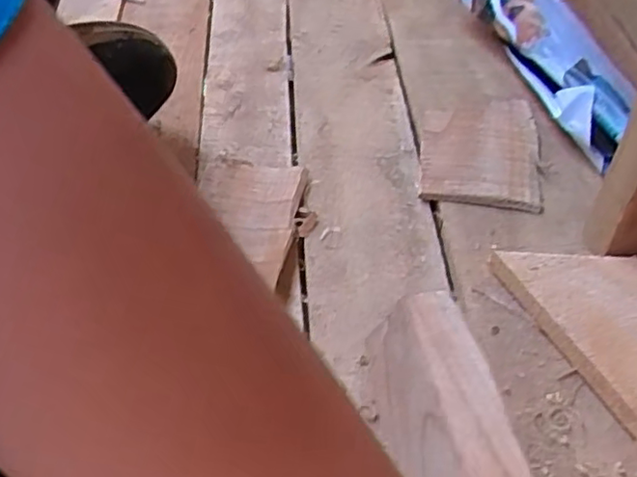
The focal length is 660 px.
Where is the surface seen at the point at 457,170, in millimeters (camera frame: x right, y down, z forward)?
(97, -48, 462)

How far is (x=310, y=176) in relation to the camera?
47.1 cm

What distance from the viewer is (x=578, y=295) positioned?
1.250 ft

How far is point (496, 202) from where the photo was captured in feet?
1.460

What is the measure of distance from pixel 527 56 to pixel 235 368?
44.6cm

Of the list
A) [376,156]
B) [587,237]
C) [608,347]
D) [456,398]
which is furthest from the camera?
[376,156]

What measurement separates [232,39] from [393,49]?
0.477 feet

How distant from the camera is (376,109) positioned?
528mm

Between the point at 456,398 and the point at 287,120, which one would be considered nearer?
the point at 456,398

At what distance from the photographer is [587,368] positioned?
1.168 feet

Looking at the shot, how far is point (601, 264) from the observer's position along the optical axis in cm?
39.7

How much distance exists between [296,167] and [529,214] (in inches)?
6.40

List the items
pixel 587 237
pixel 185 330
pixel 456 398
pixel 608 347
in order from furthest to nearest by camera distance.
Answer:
pixel 587 237 > pixel 608 347 > pixel 456 398 > pixel 185 330

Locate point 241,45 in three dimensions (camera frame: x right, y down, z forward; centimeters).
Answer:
(-6.9, -17.2, 59.0)

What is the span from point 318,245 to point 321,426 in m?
0.266

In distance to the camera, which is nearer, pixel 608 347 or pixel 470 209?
pixel 608 347

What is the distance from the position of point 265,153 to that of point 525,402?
25.2 cm

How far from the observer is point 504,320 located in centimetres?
38.7

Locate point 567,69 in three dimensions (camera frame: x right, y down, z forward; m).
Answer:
(0.183, -0.124, 0.486)

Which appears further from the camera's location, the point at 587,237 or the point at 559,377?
the point at 587,237

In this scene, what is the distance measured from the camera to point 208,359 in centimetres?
14.9

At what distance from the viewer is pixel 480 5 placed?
56.9 centimetres

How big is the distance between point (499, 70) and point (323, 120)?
6.38 inches
